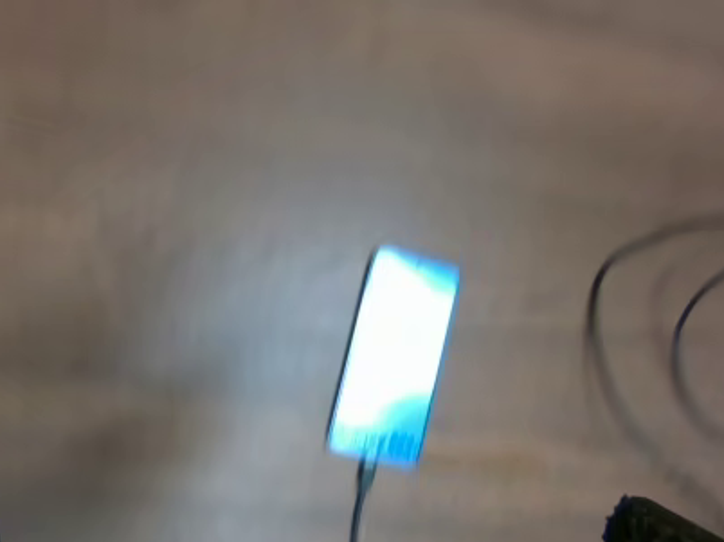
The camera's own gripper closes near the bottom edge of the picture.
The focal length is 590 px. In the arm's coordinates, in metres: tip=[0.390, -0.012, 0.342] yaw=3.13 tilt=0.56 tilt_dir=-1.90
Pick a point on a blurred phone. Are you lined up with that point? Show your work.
Blurred phone: at (395, 353)
Where the gripper would land: (194, 400)
Gap right in the picture ≈ 0.155 m
Gap up in the picture ≈ 0.038 m
Picture right, in the arm's axes = (cos(yaw), sin(yaw)) = (cos(3.13), sin(3.13)) = (-1.000, 0.012)
Picture up, in the arm's axes = (-sin(yaw), cos(yaw)) = (-0.012, -1.000)
Move = gap right × picture right + gap up × picture up = 0.155 × (-1.000, 0.012) + 0.038 × (-0.012, -1.000) = (-0.155, -0.036) m
Target = tip + move = (0.390, -0.012) + (-0.155, -0.036) = (0.235, -0.048) m
Length of the move = √((-0.155)² + (-0.036)²) = 0.159 m
Lined up (within 0.02 m)? 0.159 ≥ 0.02, so no
